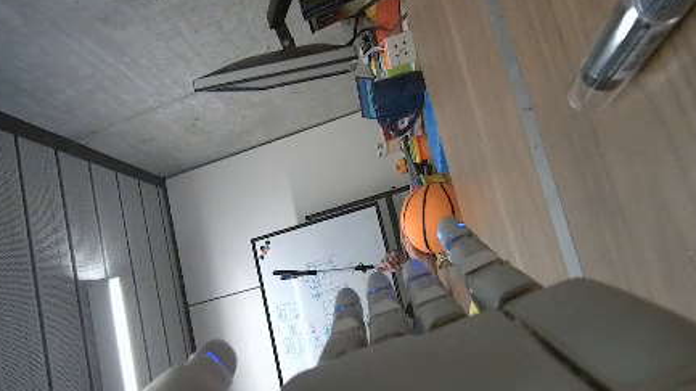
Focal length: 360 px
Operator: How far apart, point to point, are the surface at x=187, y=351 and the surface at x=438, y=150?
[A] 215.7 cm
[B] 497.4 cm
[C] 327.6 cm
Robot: [A] 215.7 cm
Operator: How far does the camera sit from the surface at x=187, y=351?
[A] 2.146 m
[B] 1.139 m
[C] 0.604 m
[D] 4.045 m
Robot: [A] 2.146 m
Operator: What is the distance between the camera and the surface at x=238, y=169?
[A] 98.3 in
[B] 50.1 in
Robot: [A] 98.3 in
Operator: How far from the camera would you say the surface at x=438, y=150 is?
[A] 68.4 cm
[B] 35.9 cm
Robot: [A] 68.4 cm
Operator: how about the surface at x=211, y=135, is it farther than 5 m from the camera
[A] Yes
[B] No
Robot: [B] No
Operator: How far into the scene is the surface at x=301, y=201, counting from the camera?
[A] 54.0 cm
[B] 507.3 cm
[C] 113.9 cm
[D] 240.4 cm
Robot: [D] 240.4 cm
